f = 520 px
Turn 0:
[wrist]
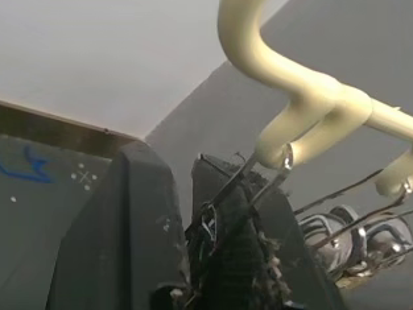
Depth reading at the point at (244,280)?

2.8 inches

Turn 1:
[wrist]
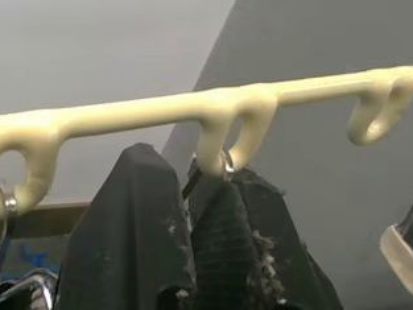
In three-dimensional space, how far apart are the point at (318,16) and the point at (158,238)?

22.9 inches

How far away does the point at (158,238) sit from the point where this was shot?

2.7 inches

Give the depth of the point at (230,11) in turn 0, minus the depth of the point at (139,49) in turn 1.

-22.9 inches

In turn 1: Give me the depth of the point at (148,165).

3.3 inches

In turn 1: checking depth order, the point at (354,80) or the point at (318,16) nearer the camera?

the point at (354,80)

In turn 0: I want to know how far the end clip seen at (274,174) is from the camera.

3.4 inches

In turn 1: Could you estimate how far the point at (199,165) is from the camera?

3.5 inches

